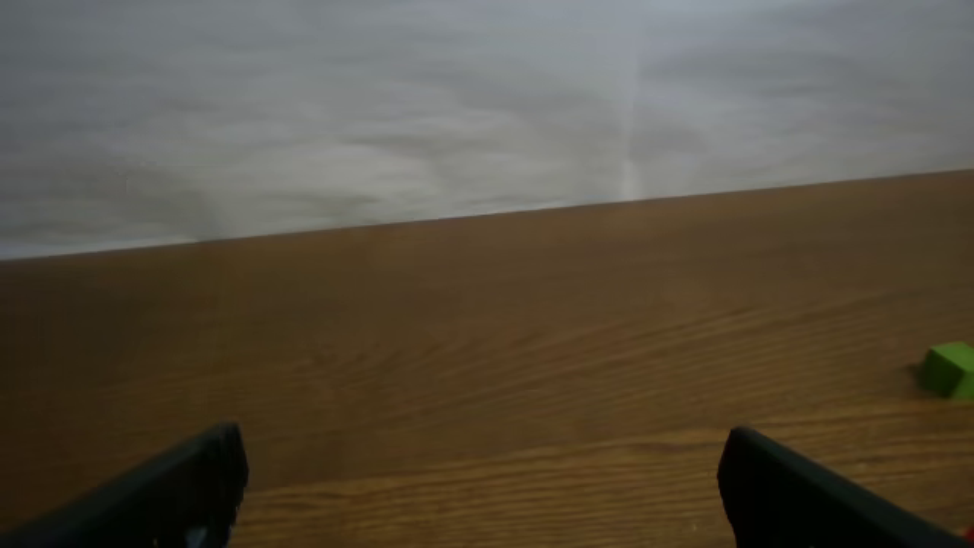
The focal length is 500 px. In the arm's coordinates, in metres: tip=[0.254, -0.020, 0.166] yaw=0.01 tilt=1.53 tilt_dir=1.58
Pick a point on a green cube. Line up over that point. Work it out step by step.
Green cube: at (948, 364)
Going straight down, the gripper lands: below the picture
Error right in the picture ≈ 0.296 m
Error up in the picture ≈ 0.211 m
Picture right, in the arm's axes = (cos(yaw), sin(yaw)) = (cos(0.01), sin(0.01)) = (1.000, 0.010)
Picture up, in the arm's axes = (-sin(yaw), cos(yaw)) = (-0.010, 1.000)
Move = error right × picture right + error up × picture up = 0.296 × (1.000, 0.010) + 0.211 × (-0.010, 1.000) = (0.294, 0.214) m
New position = tip + move = (0.254, -0.020) + (0.294, 0.214) = (0.548, 0.194) m
Distance to move = √(0.294² + 0.214²) = 0.364 m
Lined up to begin with (within 0.02 m)? 0.364 ≥ 0.02, so no
